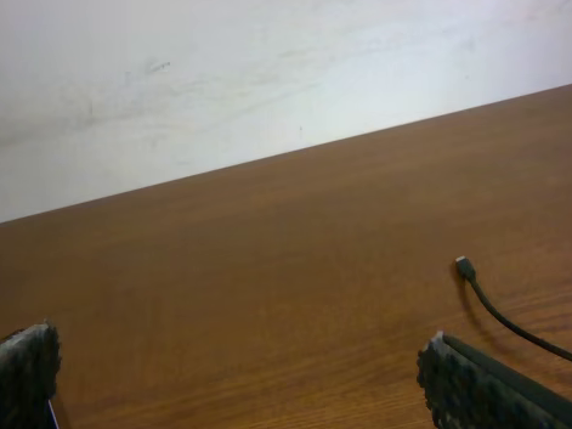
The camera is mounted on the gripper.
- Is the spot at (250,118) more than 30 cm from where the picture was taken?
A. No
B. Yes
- B. Yes
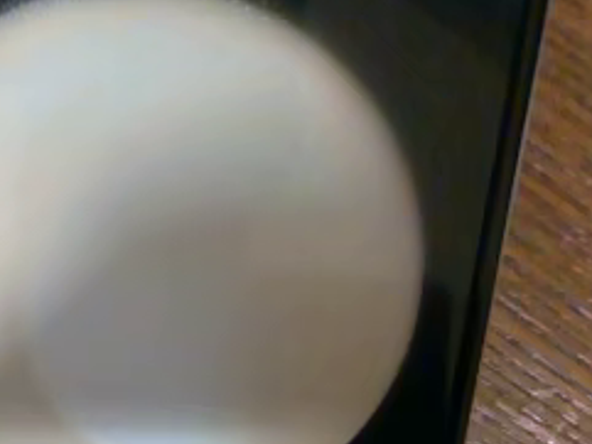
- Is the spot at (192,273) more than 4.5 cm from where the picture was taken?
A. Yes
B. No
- A. Yes
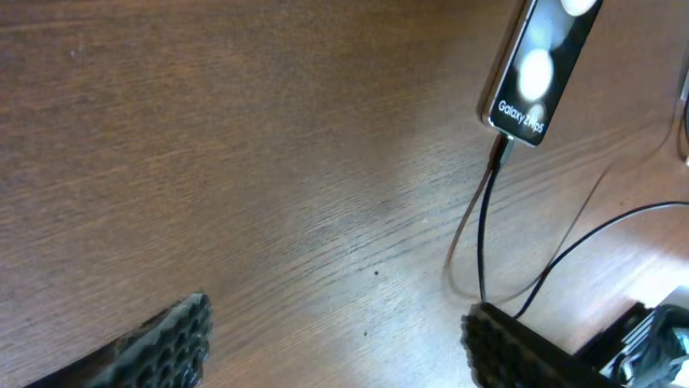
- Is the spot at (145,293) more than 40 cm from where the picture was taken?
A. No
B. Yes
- A. No
